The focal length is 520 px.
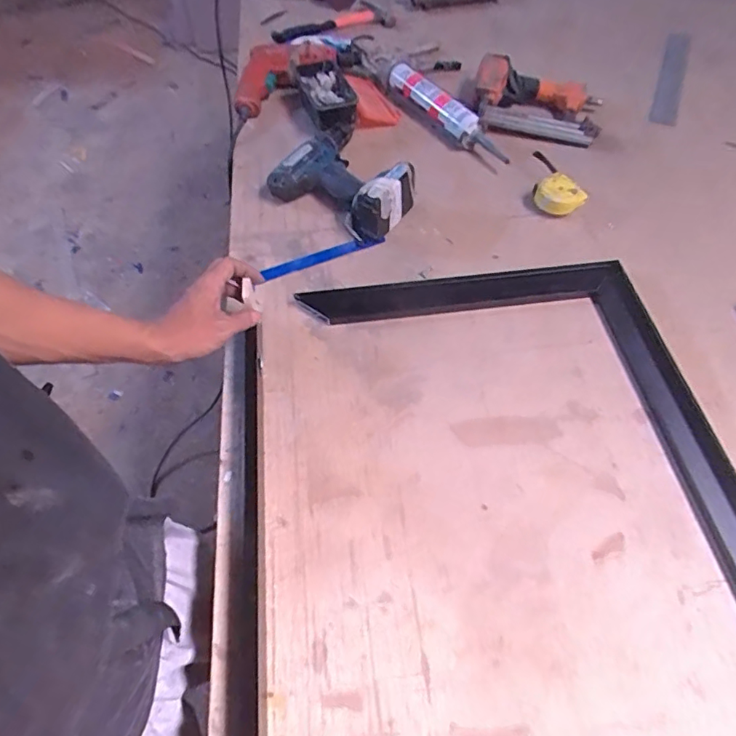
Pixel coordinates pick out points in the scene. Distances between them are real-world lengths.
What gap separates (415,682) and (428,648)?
0.031m

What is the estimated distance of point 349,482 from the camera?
0.575 m

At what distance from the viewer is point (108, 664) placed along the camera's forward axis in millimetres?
348

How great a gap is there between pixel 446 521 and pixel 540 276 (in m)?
0.355

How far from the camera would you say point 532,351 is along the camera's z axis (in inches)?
25.86

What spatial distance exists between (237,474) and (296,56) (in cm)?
79.0

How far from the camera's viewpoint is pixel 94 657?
1.095ft

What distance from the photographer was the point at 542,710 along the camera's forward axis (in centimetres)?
45.6

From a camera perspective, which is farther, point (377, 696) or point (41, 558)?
point (377, 696)

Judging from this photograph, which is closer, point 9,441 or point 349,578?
point 9,441

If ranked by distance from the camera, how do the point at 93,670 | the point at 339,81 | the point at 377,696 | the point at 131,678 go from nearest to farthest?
the point at 93,670 < the point at 131,678 < the point at 377,696 < the point at 339,81

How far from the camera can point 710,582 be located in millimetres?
505

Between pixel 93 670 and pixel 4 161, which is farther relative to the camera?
pixel 4 161

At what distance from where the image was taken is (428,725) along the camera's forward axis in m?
0.449

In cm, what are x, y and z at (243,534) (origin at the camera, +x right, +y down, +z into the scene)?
(-13.1, 17.5, 54.5)

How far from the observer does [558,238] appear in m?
0.741

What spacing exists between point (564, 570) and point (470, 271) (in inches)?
15.54

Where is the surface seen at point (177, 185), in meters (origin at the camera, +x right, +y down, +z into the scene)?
(-0.756, -0.721, 2.050)

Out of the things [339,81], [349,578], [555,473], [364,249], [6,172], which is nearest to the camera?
[349,578]

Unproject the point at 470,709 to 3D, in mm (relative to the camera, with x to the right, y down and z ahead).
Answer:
(90, 300, 454)

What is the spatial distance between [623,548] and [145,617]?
0.445 metres

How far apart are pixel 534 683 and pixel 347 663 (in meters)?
0.170

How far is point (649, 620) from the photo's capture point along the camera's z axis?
49.0cm
